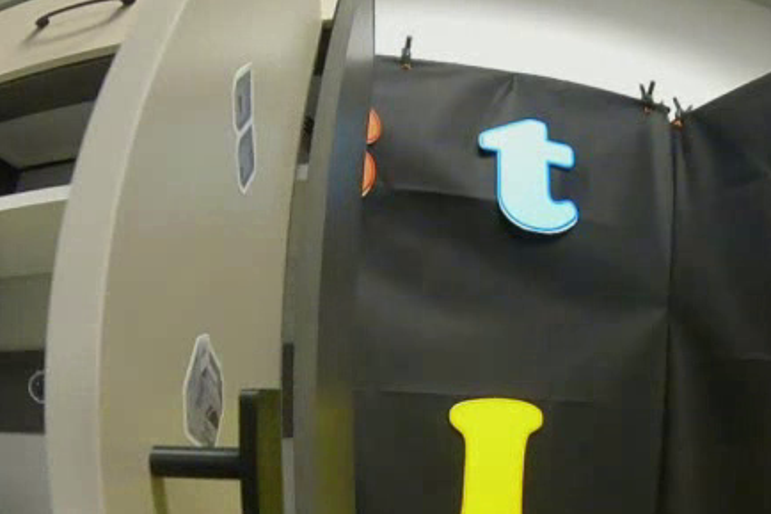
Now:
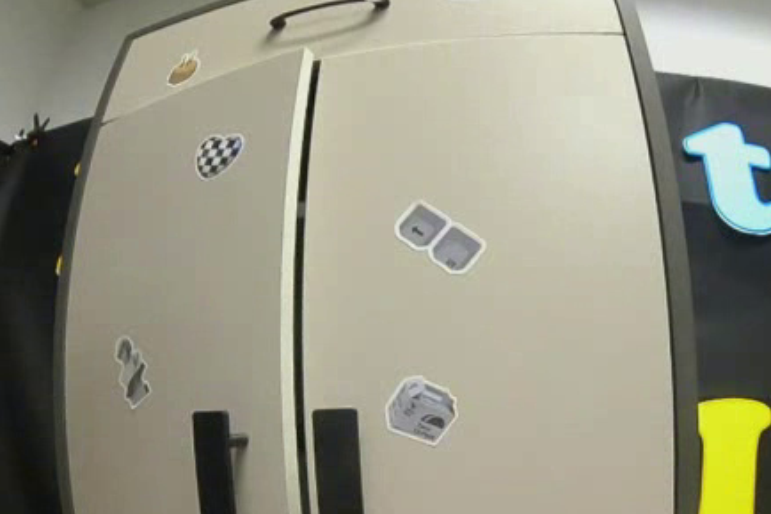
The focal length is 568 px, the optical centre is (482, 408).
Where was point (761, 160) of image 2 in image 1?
[561, 158]
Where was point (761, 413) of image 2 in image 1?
[530, 415]
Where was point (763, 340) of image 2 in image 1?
[539, 341]
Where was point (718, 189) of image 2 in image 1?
[506, 185]
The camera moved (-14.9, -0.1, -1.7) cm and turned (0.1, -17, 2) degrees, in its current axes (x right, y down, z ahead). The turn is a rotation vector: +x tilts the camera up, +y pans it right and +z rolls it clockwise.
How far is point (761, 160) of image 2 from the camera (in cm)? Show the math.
Same point in image 1: (561, 158)
Lens distortion: too large to triangulate
Depth ≈ 105.4 cm
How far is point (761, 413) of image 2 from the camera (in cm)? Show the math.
Same point in image 1: (530, 415)
Lens distortion: too large to triangulate
Depth ≈ 105.5 cm
